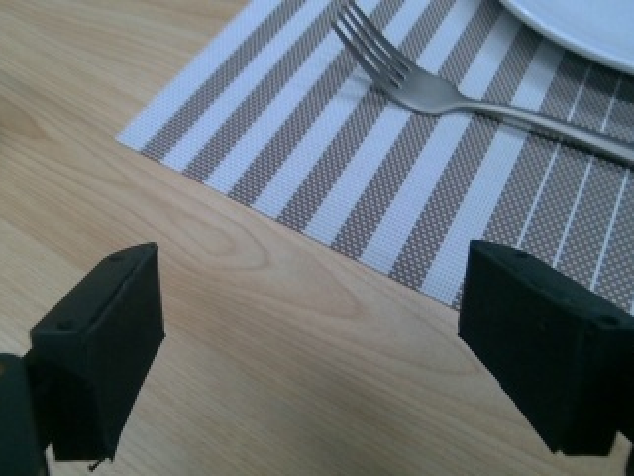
Comparing pixel (619, 352) and pixel (121, 447), the smaller distance from the camera belongs to pixel (619, 352).
Along the camera's viewing axis, pixel (585, 367) is 7.0 centimeters out.
The straight-line distance between pixel (593, 137) and pixel (619, 352) is 13.4 centimeters.
When pixel (185, 54) and pixel (593, 137) are compared by distance to the camera, the closer is pixel (593, 137).
A string stretched from pixel (369, 205) to pixel (185, 54) would measure 12.1 centimeters.
Pixel (573, 48) sits 18.6 centimeters from the camera.
